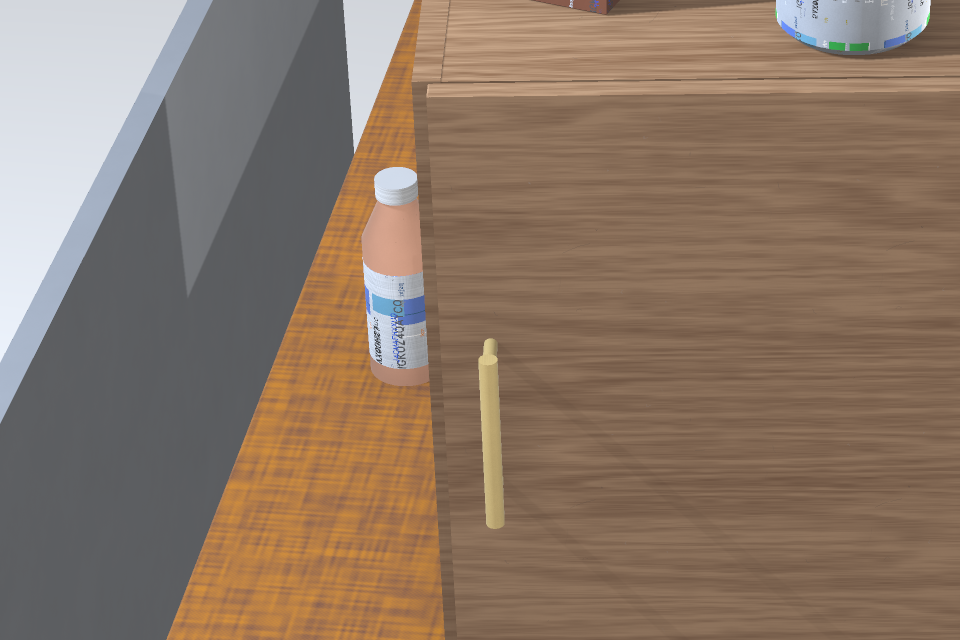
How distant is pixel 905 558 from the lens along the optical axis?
1799 millimetres

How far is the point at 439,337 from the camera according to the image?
5.714 feet

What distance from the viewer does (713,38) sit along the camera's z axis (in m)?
1.675

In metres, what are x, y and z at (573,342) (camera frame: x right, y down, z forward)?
(0.053, 0.013, 1.722)

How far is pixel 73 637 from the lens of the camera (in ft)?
6.837

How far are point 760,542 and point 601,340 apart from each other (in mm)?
174

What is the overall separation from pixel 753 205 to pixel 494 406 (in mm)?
187

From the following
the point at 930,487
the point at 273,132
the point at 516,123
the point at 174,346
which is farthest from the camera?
the point at 273,132

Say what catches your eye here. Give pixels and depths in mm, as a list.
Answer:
- bottle (395,281): 2095 mm

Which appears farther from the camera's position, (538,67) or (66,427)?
(66,427)

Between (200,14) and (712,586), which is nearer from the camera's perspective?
(712,586)

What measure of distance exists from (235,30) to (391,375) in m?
0.421

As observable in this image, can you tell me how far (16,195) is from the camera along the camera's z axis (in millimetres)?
3832

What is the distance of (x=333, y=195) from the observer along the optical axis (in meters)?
2.844

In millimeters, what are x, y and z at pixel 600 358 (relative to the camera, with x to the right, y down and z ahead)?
(69, 22, 1727)

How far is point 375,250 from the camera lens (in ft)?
6.851

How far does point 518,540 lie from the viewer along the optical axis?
71.04 inches

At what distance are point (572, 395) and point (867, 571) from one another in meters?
0.218
